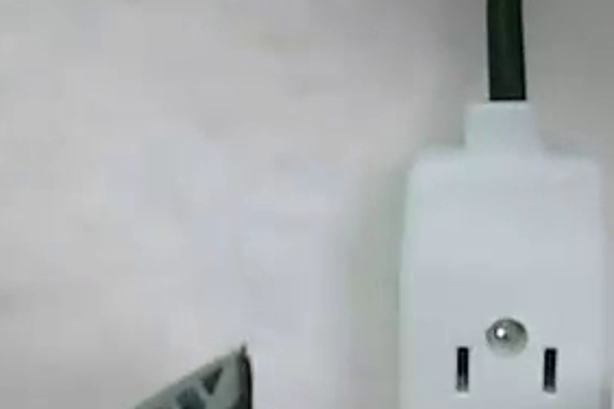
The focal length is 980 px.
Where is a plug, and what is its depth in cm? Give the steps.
Pixel: (506, 266)
Endpoints: (401, 296), (608, 299)
Size in pixels = √((608 - 401)² + (299 - 296)²) = 207 px
Real size ≈ 3.2 cm
Distance = focal length · real size / size in pixels = 980 · 3.2 / 207 = 15.1 cm
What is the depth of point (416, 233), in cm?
15.4
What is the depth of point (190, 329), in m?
0.176
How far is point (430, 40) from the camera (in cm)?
15.6
